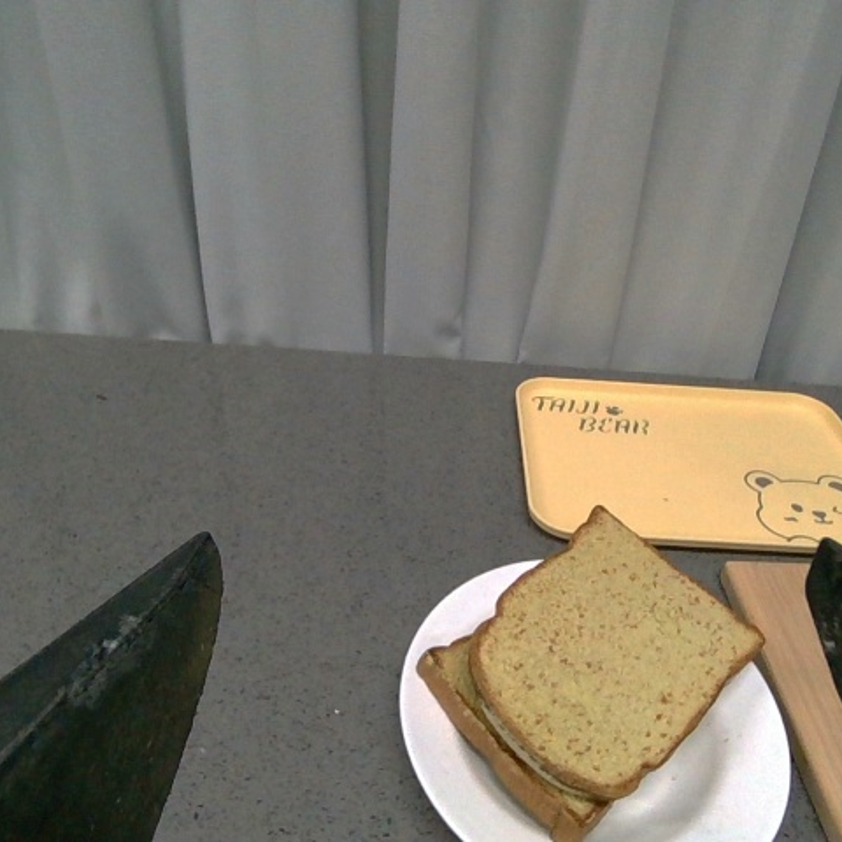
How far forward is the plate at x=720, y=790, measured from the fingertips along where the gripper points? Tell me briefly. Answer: 127 mm more.
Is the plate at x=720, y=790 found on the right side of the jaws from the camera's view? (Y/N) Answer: Y
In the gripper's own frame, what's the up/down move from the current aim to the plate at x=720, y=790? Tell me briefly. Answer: Approximately 255 mm down.
